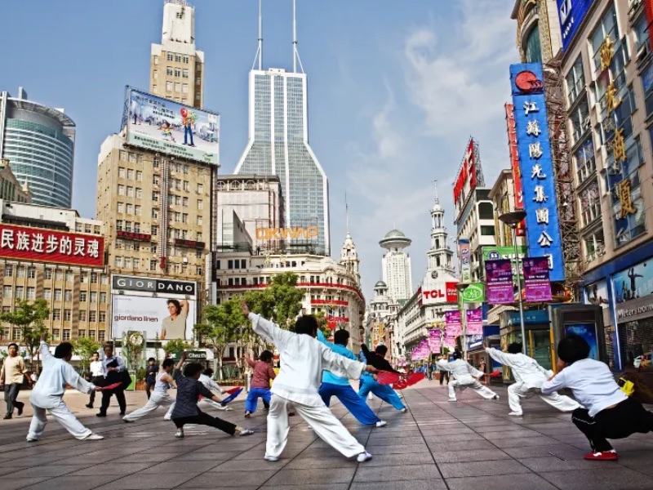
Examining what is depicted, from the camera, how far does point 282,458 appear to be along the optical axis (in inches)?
304

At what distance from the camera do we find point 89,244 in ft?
249

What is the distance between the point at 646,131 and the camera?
27891mm

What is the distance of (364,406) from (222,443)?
2.64 m

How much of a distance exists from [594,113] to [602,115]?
4.10 feet

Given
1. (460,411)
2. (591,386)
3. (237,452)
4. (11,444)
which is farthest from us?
(460,411)

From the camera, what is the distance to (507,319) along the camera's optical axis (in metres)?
31.5

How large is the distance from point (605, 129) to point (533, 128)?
620 cm

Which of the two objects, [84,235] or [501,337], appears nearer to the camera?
[501,337]

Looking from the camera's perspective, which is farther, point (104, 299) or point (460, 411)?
point (104, 299)

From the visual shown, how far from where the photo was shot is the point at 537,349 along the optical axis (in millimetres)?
29281

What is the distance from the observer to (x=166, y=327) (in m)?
77.8

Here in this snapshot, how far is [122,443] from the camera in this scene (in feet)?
33.6

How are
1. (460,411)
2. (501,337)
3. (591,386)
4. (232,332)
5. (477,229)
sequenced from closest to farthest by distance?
(591,386)
(460,411)
(501,337)
(232,332)
(477,229)

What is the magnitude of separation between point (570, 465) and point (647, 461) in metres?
0.80

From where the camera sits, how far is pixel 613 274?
107 feet

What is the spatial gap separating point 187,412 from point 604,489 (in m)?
6.65

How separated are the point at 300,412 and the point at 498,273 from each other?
80.2 ft

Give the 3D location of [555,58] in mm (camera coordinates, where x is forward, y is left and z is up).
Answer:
(39625, -14688, 11965)

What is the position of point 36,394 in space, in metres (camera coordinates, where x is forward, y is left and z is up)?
(10.02, 4.71, -2.42)

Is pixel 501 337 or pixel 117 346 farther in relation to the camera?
pixel 117 346

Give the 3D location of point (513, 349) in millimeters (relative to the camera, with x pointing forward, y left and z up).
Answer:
(13219, -3991, -2245)

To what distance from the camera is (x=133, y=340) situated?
69.4 m
